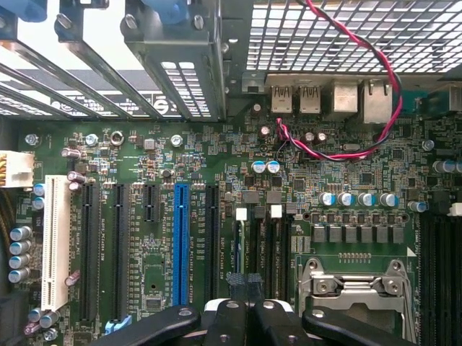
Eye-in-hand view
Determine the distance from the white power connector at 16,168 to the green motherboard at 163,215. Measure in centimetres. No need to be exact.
10cm
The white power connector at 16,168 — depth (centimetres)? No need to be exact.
18cm
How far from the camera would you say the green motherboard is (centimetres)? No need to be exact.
19cm
